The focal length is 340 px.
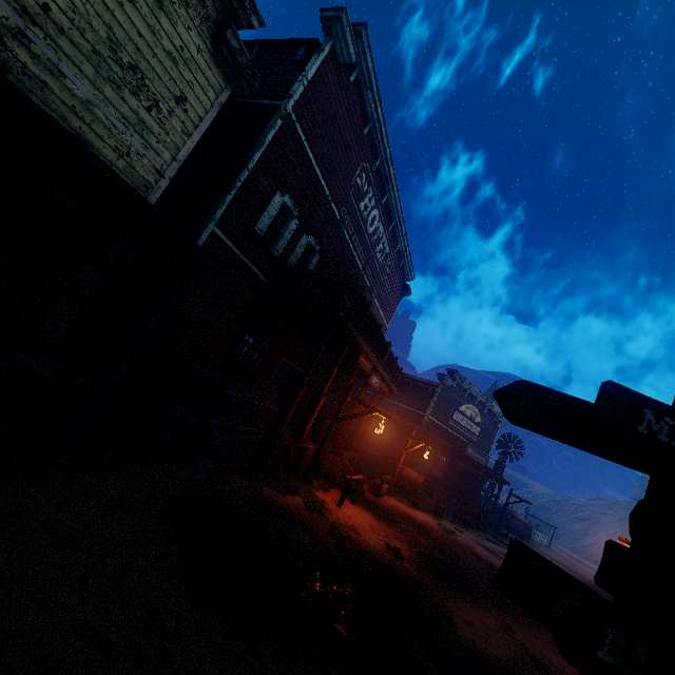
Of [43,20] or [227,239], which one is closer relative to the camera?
[43,20]

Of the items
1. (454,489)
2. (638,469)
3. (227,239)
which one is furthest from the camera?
(454,489)

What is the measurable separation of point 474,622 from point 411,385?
19.4 m

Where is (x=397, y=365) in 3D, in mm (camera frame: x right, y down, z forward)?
(2927, 1373, 16578)

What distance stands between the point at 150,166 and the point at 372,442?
76.2 feet

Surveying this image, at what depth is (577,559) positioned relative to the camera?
141ft

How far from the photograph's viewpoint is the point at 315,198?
1160 centimetres

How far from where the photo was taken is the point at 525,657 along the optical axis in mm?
6398

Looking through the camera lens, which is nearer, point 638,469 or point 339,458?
point 638,469

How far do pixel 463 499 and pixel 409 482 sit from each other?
1091 cm

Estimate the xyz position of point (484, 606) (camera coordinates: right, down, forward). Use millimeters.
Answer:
(3484, 6381, 7992)

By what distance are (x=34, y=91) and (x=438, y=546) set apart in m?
14.8

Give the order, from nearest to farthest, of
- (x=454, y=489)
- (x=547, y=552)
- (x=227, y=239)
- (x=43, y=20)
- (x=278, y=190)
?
1. (x=43, y=20)
2. (x=227, y=239)
3. (x=278, y=190)
4. (x=454, y=489)
5. (x=547, y=552)

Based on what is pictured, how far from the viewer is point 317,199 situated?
11.7 metres

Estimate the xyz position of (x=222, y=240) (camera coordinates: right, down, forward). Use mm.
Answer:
(-3042, -2542, 8891)

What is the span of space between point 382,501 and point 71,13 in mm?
15998

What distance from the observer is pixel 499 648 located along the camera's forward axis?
6.20 meters

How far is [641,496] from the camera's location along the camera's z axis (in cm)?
7969

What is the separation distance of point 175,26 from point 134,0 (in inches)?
29.4

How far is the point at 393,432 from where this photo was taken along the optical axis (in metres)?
22.7

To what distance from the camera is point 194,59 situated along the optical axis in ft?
21.8

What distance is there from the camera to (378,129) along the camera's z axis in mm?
13016
